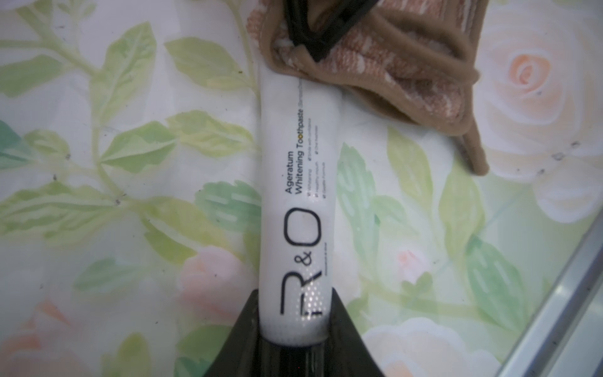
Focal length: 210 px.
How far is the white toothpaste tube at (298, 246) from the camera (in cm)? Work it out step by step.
True size ≈ 10.4 cm
Opposite edges: (298, 347), (300, 79)
Size in the image = √((300 − 298)² + (347 − 79)²) = 268 px
Distance from the camera = focal length × true size / size in the image = 210 × 10.4 / 268 = 8.1 cm
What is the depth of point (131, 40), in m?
0.113
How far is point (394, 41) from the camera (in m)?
0.091
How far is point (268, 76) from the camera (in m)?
0.106
